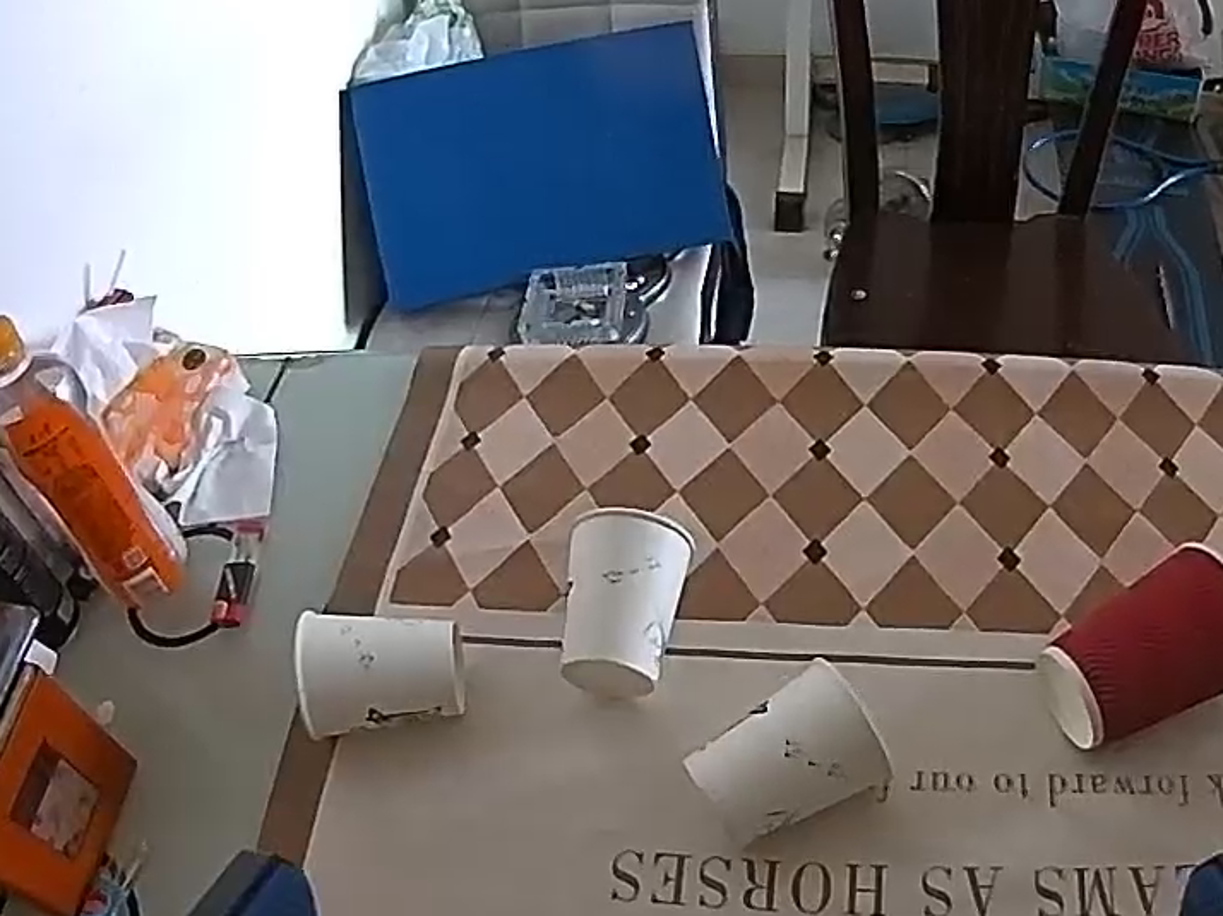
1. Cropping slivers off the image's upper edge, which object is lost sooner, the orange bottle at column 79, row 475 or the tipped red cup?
the orange bottle
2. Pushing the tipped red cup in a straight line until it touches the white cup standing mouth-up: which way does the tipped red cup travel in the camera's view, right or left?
left
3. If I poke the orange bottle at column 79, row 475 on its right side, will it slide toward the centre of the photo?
no
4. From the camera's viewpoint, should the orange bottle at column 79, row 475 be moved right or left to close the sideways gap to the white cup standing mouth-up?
right
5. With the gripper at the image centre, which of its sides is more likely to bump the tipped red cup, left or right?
right
